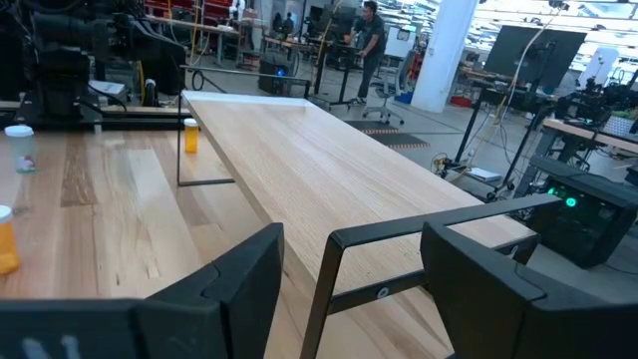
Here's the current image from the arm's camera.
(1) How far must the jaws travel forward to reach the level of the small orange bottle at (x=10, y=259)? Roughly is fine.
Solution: Around 16 cm forward.
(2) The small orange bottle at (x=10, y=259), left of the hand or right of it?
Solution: Confirmed: left.
